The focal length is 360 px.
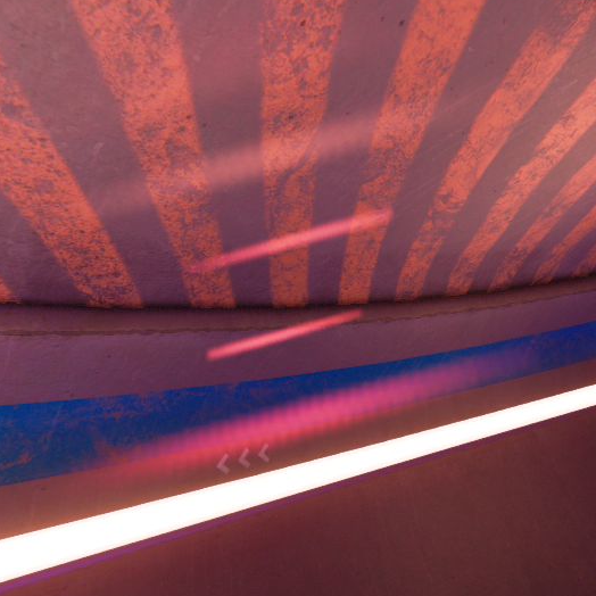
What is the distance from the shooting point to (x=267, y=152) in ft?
16.6

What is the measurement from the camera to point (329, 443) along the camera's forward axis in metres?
9.94

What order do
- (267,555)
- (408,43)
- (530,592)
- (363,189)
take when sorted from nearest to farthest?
1. (408,43)
2. (363,189)
3. (267,555)
4. (530,592)

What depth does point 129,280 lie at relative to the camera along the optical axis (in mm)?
6189

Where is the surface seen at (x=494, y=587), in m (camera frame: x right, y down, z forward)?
(5.20, 7.69, 9.93)

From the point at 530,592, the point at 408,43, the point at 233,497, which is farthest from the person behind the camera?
the point at 530,592

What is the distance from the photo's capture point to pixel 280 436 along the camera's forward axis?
30.6 feet

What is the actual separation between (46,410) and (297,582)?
6667 millimetres

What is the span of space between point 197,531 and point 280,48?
9017 millimetres

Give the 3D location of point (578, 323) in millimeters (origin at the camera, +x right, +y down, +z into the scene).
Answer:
(9764, 888, 13049)

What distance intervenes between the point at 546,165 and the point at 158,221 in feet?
23.7

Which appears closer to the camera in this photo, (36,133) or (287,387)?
(36,133)

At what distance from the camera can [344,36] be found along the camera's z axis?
394cm

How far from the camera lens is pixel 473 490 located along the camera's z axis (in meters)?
11.1

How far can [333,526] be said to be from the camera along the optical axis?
9.32 m

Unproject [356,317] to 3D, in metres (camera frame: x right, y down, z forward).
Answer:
(1.42, 0.48, 8.97)

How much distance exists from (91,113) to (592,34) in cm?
618

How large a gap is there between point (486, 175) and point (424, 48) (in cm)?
337

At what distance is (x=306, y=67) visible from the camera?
414 centimetres

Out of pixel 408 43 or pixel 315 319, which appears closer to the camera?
pixel 408 43

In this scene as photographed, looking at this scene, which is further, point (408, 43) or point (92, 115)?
point (408, 43)

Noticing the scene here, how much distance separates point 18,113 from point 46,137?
0.32 m

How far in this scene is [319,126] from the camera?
16.2 ft
